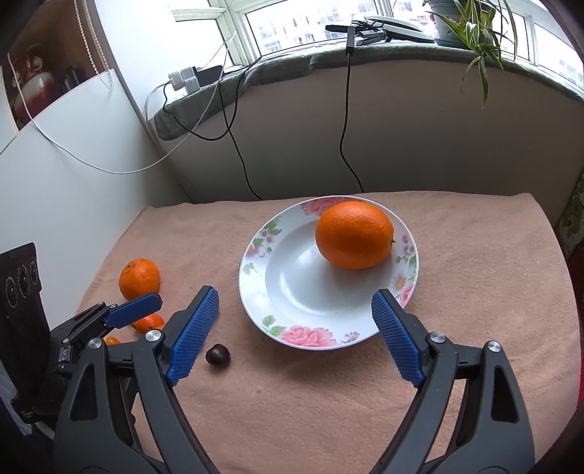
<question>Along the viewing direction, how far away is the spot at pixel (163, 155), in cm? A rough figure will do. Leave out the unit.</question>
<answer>53</answer>
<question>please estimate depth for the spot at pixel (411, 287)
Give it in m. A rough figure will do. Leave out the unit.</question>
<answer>0.16</answer>
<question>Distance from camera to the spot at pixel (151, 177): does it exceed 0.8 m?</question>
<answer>No.</answer>
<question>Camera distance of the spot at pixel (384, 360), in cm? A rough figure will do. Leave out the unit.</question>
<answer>16</answer>
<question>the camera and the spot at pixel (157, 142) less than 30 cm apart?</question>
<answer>No.</answer>
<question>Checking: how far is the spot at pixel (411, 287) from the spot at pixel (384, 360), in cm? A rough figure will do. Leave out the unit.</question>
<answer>7</answer>
